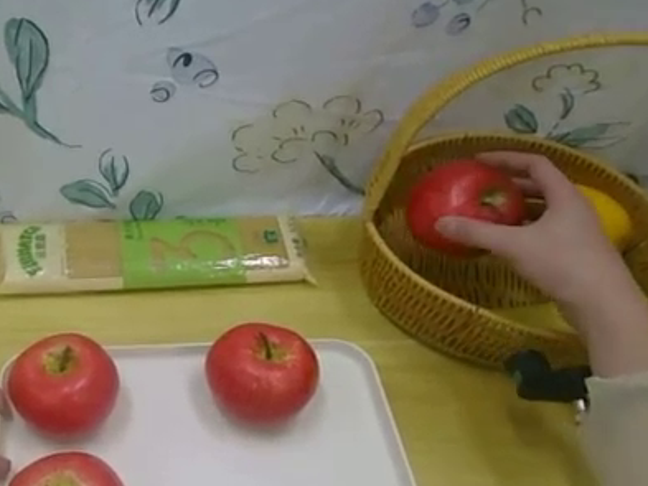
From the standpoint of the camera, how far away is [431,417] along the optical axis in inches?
25.25

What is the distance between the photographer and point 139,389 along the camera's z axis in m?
0.600

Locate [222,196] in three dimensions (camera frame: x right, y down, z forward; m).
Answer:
(-0.096, -0.049, 0.744)

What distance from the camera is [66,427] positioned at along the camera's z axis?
539 mm

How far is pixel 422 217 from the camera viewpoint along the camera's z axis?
63.0cm

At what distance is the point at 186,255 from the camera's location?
2.263 feet

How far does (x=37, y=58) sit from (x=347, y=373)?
372 mm

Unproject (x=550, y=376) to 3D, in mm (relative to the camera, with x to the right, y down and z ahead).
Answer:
(147, 101, 588)

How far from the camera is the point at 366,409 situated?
0.625 metres

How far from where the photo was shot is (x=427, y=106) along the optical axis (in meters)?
0.600

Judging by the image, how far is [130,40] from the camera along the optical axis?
1.905 ft

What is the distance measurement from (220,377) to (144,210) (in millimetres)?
235

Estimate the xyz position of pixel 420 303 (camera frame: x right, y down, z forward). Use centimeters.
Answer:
(7.1, 5.4, 65.5)

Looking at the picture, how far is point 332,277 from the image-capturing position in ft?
2.385
